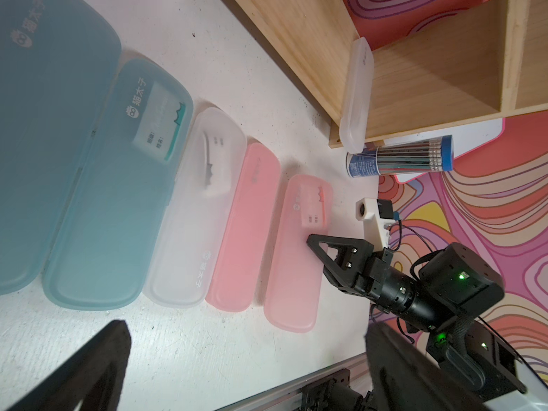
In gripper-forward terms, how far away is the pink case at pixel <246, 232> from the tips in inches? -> That'd be 8.2 in.
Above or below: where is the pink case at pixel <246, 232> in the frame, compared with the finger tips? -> In the frame, the pink case at pixel <246, 232> is above the finger tips.
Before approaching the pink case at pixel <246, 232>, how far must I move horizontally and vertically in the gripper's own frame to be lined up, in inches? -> It's 0.4 in left and 3.7 in down.
